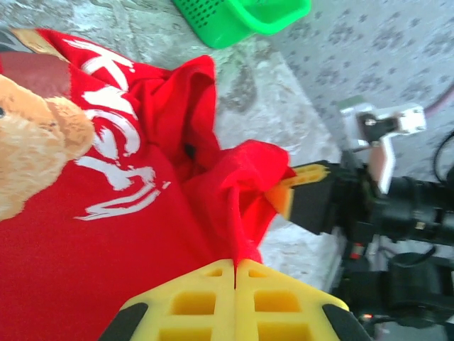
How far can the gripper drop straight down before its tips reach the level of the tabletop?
18.7 cm
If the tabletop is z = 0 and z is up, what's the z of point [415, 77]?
17.2 cm
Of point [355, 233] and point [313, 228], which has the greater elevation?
point [355, 233]
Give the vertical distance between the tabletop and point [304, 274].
0.0 cm
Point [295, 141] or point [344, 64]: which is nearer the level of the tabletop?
point [295, 141]
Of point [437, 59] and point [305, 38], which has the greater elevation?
point [437, 59]
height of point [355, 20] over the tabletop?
13.0 cm
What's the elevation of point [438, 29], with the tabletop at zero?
23.1 cm
